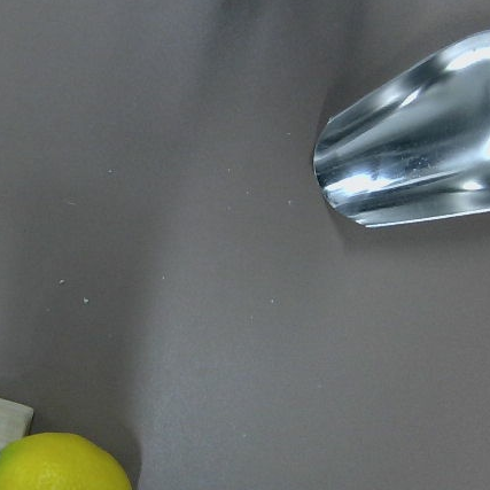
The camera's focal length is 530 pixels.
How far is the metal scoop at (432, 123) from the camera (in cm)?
30.5
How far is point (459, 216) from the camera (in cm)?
33.7
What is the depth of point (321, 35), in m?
0.334
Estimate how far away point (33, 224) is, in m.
0.339
